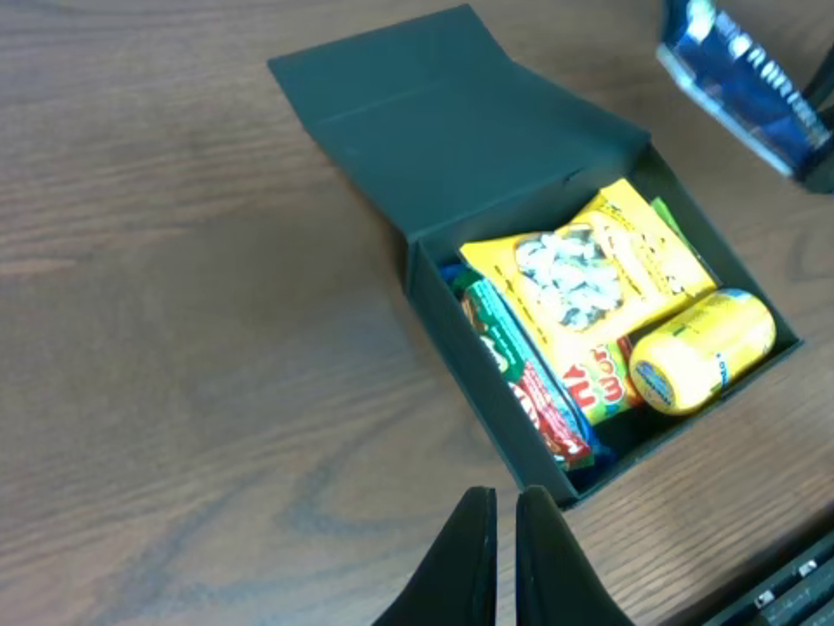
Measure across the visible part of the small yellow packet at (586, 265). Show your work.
Physical size ~ 9.1 cm
Opposite edges: (567, 224), (621, 337)
Size in pixels = sqrt((621 - 567)**2 + (337 - 224)**2) = 125 px
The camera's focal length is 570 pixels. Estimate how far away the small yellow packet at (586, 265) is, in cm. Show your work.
Depth = focal length * physical size / size in pixels = 570 * 9.1 / 125 = 41.5 cm
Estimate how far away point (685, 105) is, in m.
0.54
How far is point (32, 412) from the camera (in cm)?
33.9
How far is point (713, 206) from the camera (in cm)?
50.5
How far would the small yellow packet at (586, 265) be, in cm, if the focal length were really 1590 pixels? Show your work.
Depth = focal length * physical size / size in pixels = 1590 * 9.1 / 125 = 115.8 cm
